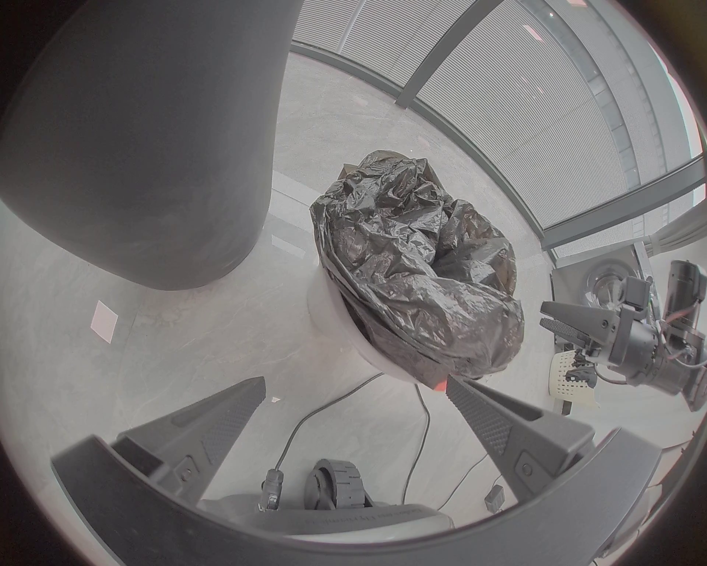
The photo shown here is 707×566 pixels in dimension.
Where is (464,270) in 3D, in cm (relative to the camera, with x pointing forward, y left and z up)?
(16.4, -10.5, 1.2)

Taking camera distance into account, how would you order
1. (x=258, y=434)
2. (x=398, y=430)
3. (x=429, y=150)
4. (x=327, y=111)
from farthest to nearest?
(x=429, y=150), (x=327, y=111), (x=398, y=430), (x=258, y=434)

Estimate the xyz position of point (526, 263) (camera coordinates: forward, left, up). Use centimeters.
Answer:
(82.6, -95.7, 11.2)

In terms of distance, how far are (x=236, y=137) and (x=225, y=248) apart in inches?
5.88

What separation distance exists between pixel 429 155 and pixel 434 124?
0.355 meters

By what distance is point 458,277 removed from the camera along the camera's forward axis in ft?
0.541

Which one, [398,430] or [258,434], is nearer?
[258,434]

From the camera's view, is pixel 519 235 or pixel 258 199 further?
pixel 519 235

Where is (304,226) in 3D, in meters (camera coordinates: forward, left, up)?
(0.394, 0.106, 0.124)

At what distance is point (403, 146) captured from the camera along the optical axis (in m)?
0.606

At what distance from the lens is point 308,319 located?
1.161 ft

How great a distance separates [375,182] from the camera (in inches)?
6.61

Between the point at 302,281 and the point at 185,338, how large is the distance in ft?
0.806

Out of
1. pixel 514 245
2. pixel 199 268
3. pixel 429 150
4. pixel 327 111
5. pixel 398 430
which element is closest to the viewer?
pixel 199 268

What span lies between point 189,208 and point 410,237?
0.190 metres

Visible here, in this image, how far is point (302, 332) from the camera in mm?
344

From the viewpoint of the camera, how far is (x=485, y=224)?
0.667 ft

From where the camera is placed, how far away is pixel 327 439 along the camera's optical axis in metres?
0.311

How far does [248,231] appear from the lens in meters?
0.253

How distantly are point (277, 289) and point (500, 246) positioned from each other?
35.5cm

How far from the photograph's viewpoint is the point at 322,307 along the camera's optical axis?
1.207ft

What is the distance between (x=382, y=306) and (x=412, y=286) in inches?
0.95

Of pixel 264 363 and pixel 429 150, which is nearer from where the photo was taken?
pixel 264 363
